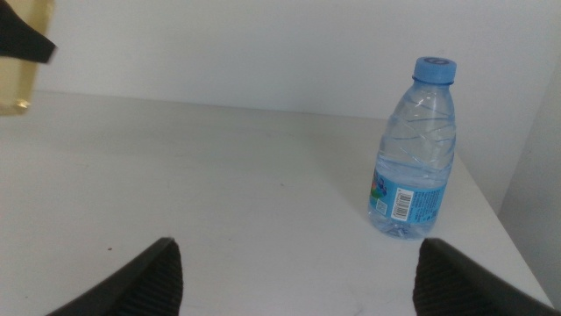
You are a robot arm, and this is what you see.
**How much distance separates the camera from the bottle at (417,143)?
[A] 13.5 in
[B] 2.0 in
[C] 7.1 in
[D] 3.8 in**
A

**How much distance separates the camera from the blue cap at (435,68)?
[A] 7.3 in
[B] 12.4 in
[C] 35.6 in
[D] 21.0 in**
B

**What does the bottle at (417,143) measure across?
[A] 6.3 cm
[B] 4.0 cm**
A

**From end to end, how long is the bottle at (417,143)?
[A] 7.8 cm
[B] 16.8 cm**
B

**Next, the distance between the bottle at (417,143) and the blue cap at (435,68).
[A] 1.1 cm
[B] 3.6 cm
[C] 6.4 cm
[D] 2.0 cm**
C

